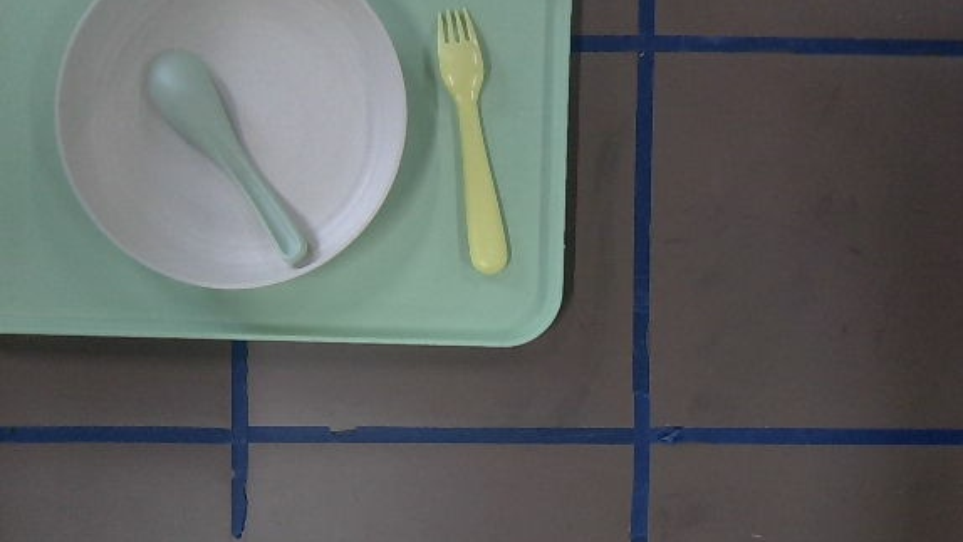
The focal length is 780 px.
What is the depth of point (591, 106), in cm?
47.1
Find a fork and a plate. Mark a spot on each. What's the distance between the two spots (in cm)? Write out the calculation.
Fork: pixel (475, 166), depth ≈ 46.2 cm
Plate: pixel (311, 57), depth ≈ 46.5 cm
Offset across the image ≈ 11.9 cm
Depth offset = 46.5 - 46.2 = 0.3 cm
Straight-line distance = √(offset across the image² + depth offset²) = √(11.9² + 0.3²) = 11.9 cm
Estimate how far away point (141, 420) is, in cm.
47.4
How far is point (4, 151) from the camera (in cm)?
46.6
